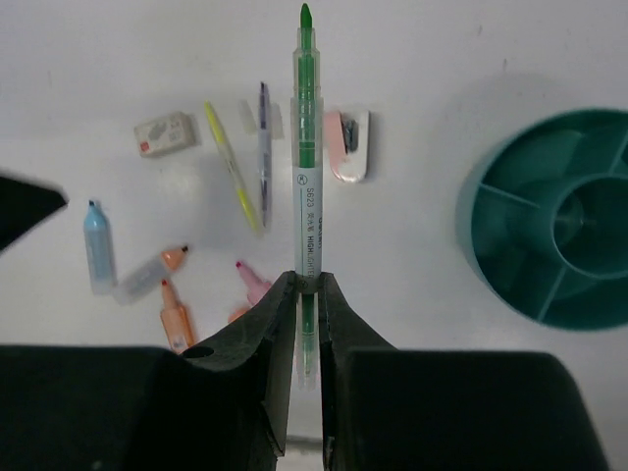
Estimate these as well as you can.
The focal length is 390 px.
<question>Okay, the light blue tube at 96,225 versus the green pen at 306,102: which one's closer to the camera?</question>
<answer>green pen</answer>
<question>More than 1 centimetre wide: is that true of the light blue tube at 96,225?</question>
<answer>Yes.</answer>
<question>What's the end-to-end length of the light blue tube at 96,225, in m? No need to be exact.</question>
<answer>0.10</answer>
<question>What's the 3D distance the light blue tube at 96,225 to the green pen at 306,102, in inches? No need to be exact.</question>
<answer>15</answer>
